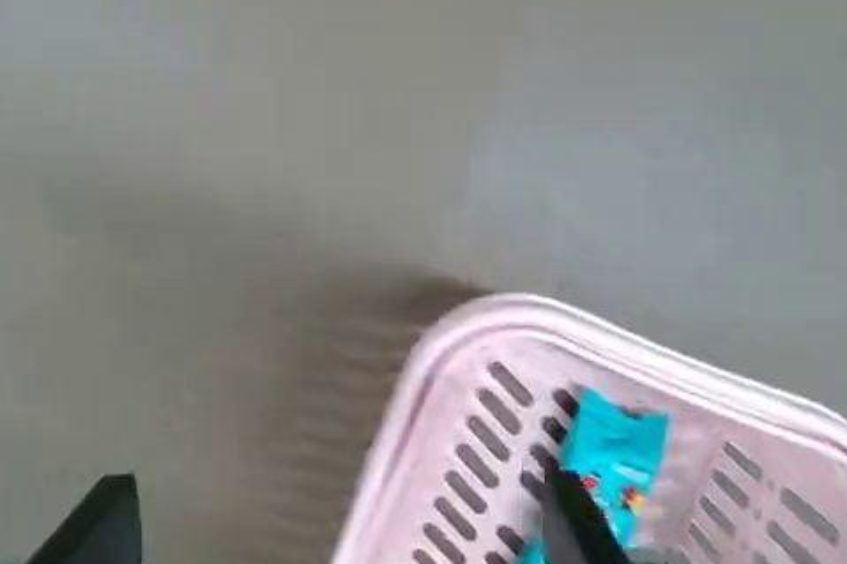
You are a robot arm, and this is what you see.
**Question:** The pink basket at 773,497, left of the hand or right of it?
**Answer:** right

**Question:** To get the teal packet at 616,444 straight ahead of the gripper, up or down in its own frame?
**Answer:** down

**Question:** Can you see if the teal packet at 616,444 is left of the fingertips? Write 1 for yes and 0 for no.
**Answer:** 0

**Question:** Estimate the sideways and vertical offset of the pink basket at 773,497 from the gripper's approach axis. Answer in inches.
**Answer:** right 7.5, down 3.4

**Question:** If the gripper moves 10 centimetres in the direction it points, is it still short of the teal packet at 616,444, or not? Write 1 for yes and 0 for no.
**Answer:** 1

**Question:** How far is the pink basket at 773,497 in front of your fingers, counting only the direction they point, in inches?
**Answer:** 6.1

